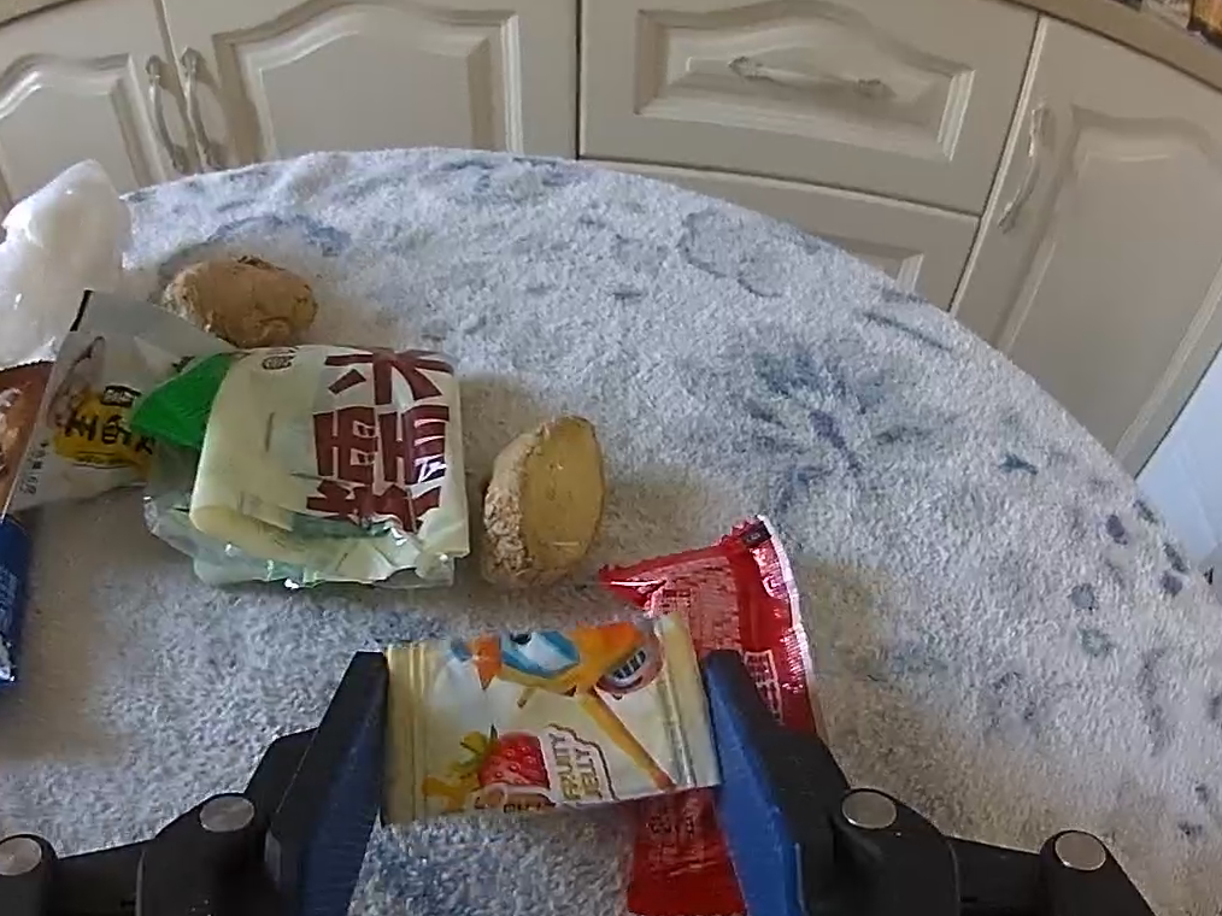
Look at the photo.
In this image, the depth of the tan food scrap seen at (546,482) is roughly 6 inches.
The packet seen at (587,716) lies at a distance from the tan food scrap seen at (546,482) of about 2 inches.
The tan food scrap seen at (546,482) is approximately 1 inch in width.
